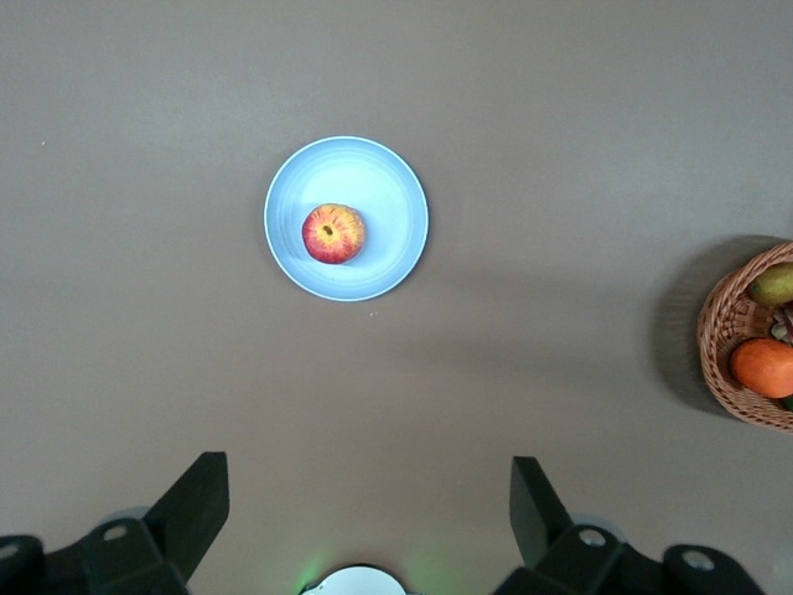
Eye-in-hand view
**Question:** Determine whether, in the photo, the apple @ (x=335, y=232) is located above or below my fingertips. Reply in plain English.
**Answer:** The apple @ (x=335, y=232) appears above the fingertips in the photo.

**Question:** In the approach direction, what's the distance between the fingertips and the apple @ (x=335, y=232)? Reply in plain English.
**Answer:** Along the gripper's pointing direction, the apple @ (x=335, y=232) lies ahead of the fingertips by 39.6 cm.

